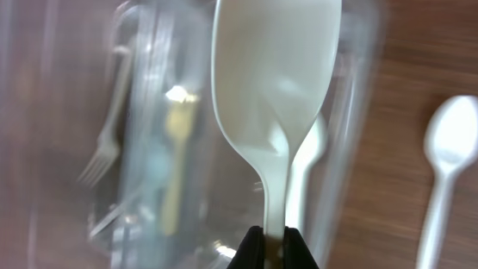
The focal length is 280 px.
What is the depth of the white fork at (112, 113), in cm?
32.8
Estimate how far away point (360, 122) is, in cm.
25.3
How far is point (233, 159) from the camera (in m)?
0.284
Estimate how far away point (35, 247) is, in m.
0.357
